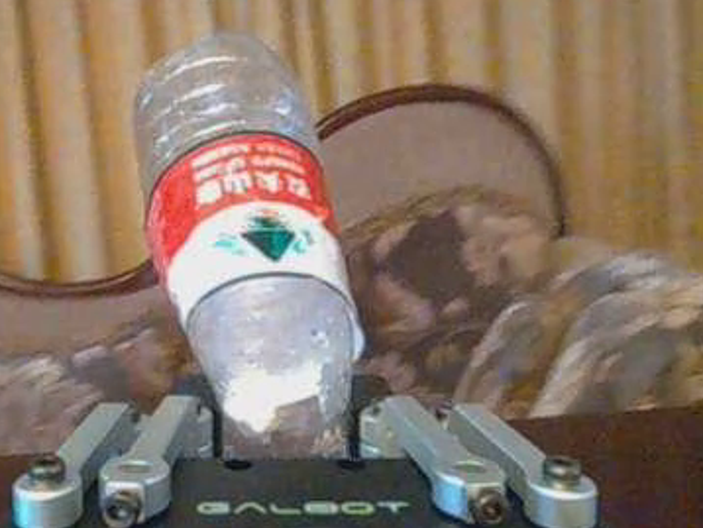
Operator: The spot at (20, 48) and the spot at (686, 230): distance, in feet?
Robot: Roughly 6.5 feet.
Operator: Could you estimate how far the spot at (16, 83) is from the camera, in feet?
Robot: It's roughly 6.7 feet from the lens.
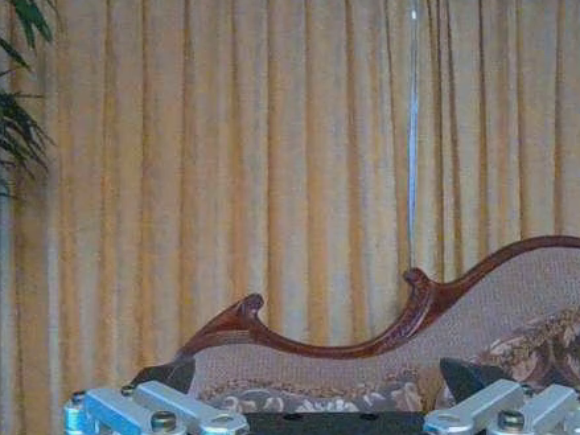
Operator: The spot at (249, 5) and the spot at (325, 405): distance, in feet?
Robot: Roughly 5.5 feet.
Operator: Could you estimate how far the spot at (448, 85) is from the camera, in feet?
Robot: It's roughly 7.7 feet from the lens.
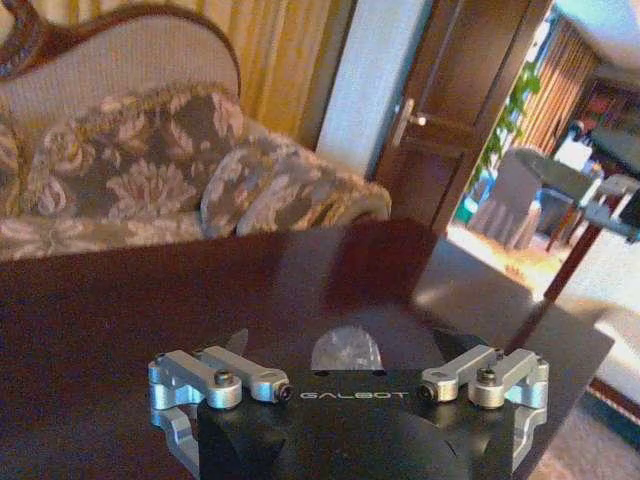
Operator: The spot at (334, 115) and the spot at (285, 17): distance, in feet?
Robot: Roughly 2.1 feet.
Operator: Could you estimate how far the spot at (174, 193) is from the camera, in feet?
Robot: It's roughly 4.6 feet from the lens.
